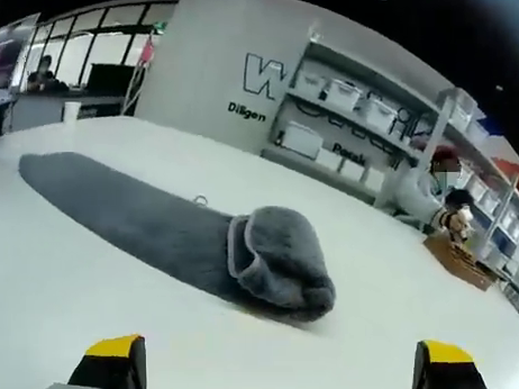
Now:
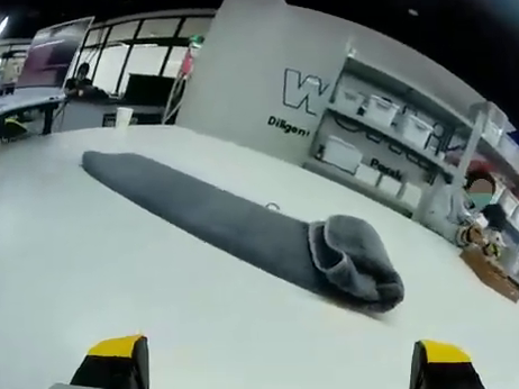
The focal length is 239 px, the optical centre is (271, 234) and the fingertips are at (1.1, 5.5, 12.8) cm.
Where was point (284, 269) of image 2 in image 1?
[193, 273]
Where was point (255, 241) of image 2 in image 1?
[167, 242]
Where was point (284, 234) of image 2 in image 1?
[204, 232]
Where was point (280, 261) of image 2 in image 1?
[190, 264]
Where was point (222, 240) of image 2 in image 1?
[131, 242]
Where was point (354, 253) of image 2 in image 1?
[276, 253]
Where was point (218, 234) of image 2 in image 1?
[128, 236]
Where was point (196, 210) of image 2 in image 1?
[114, 211]
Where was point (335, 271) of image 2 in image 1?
[245, 276]
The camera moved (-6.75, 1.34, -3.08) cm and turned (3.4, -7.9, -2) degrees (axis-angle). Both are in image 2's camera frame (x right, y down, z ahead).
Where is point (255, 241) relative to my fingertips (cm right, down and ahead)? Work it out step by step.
Match in image 1: (167, 242)
Lens distortion: too large to triangulate
Estimated depth: about 31.8 cm
Right of the camera = (x - centre x) * depth / focal length = (255 - 271) * 31.8 / 239 = -2.1 cm
Down from the camera = (y - centre y) * depth / focal length = (241 - 234) * 31.8 / 239 = 0.9 cm
From the fingertips = (right, down, depth) - fingertips = (-2.1, 0.9, 31.8) - (1.1, 5.5, 12.8) = (-3.2, -4.6, 19.0) cm
Between the fingers? no
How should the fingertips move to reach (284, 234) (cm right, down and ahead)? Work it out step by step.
Match in image 1: (204, 232)
Lens distortion: small
Corrected for the turn = (204, 232) rotated by (-3.4, 7.9, 2) degrees = (238, 244)
Parallax in x = 238 - 284 = -46 px
Pixels from centre = 238 - 271 = -33 px
Depth = (focal length * move right - pixels from centre * move ahead) / parallax = (239 * (-6.75) - (-33) * (-3.08)) / (-46) = (-1613.25 - 101.64) / (-46) = -1714.89 / (-46) = 37.3 cm
Right of the camera = (x - centre x) * depth / focal length = (284 - 271) * 37.3 / 239 = 2.0 cm
Down from the camera = (y - centre y) * depth / focal length = (234 - 234) * 37.3 / 239 = 0.0 cm
From the fingertips = (right, down, depth) - fingertips = (2.0, 0.0, 37.3) - (1.1, 5.5, 12.8) = (0.9, -5.5, 24.5) cm
Between the fingers? no
